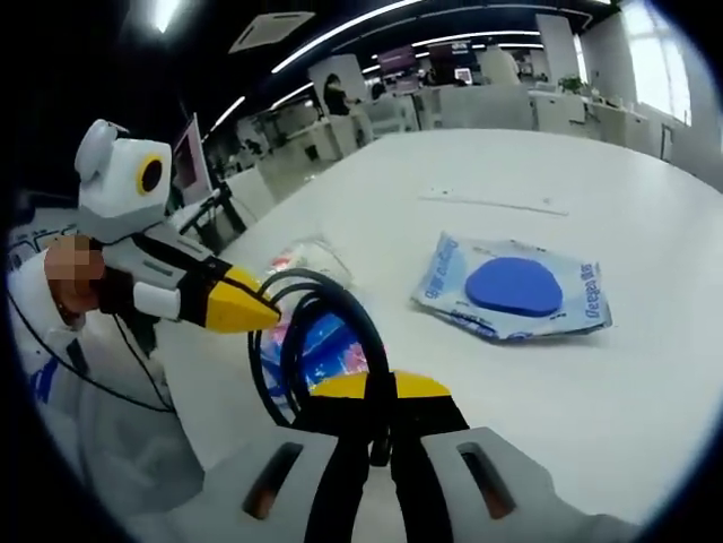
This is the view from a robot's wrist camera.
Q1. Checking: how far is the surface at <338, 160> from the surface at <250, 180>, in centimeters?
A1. 242.2

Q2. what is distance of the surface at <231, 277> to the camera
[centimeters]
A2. 14.2

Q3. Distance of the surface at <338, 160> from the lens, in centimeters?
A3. 387.7

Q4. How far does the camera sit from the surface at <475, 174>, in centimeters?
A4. 46.9

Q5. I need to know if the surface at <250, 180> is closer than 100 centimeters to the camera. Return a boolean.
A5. false

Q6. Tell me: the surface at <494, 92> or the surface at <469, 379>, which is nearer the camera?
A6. surface at <469, 379>

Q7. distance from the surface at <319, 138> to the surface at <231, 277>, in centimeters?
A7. 439.7

